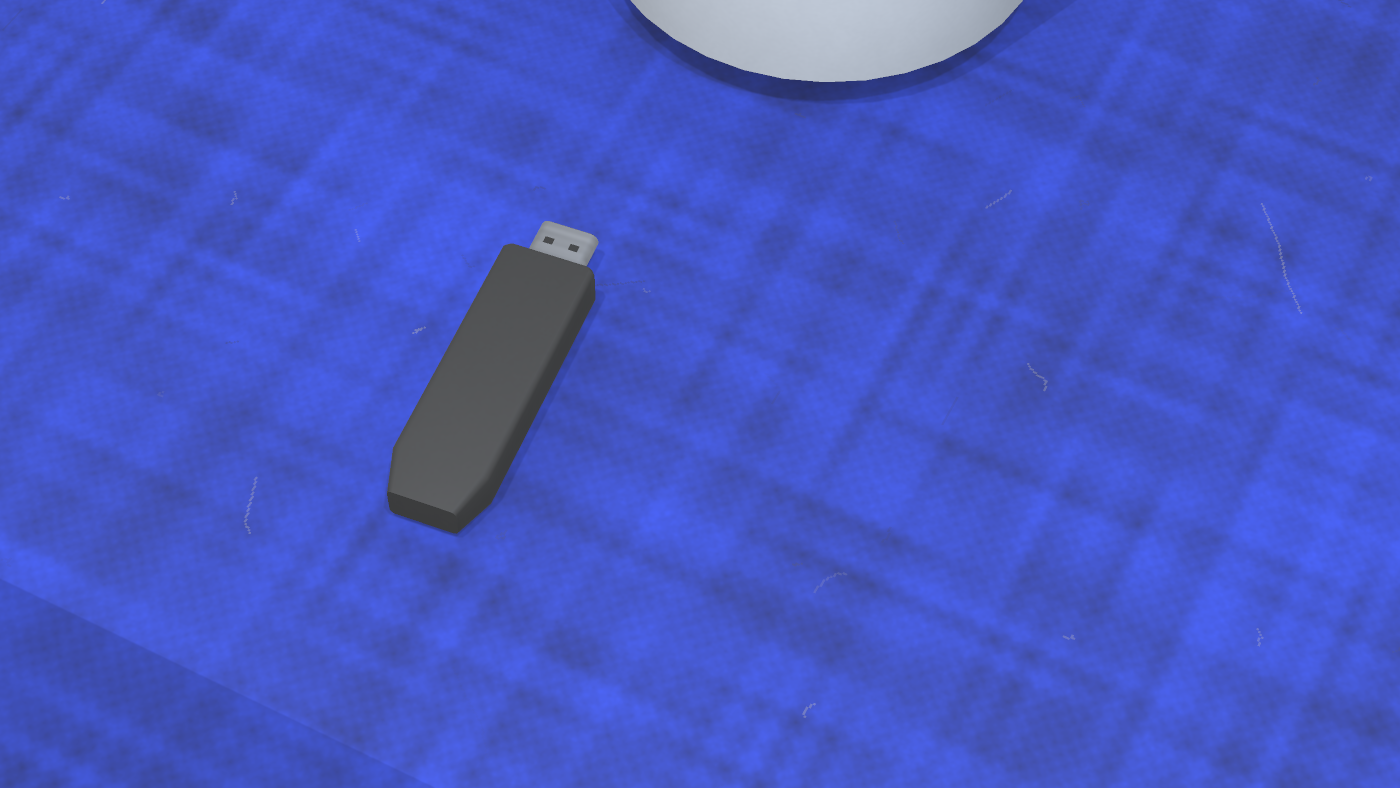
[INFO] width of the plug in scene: 1.4 cm
